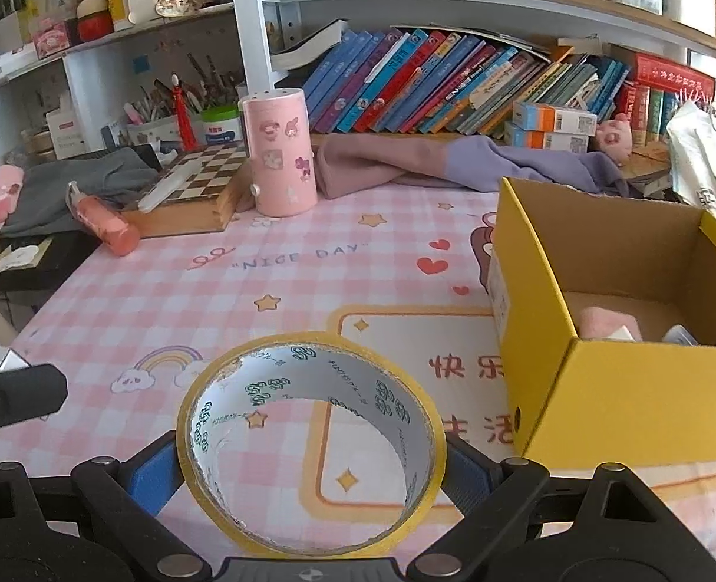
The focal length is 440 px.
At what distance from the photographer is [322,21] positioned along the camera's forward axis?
794mm

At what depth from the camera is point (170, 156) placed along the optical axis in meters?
0.793

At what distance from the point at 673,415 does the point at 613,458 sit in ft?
0.176

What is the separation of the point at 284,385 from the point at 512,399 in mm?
214

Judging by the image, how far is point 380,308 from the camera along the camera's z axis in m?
0.409

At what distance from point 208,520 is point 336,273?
11.11 inches

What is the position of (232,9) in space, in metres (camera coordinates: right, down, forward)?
(-0.195, -0.486, 0.616)

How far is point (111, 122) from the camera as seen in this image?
82.2 centimetres

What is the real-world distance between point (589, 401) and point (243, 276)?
36.0 centimetres

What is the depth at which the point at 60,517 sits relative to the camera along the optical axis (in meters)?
0.065

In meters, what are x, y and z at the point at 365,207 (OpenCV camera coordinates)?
(0.010, -0.112, 0.586)

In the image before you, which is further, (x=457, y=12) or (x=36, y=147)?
(x=36, y=147)

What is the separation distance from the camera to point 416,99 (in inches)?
28.04

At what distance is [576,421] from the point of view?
0.229 metres

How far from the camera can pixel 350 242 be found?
513 mm

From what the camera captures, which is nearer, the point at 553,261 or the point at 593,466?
the point at 593,466

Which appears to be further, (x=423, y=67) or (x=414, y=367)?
(x=423, y=67)
